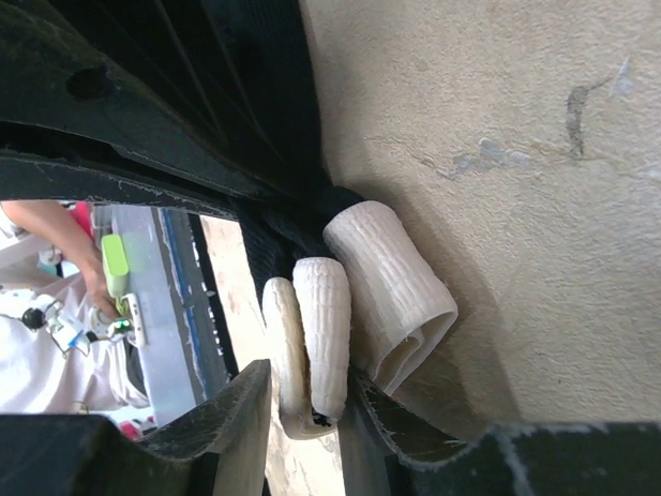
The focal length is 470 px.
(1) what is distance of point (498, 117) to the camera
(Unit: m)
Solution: 0.095
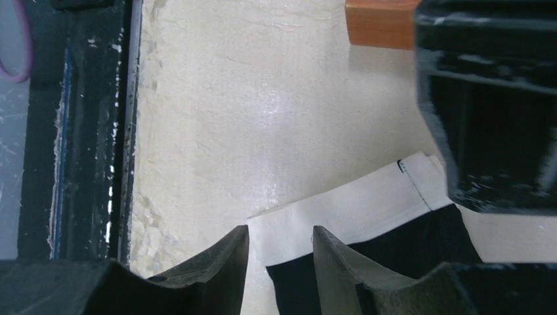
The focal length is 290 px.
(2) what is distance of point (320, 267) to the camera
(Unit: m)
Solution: 0.117
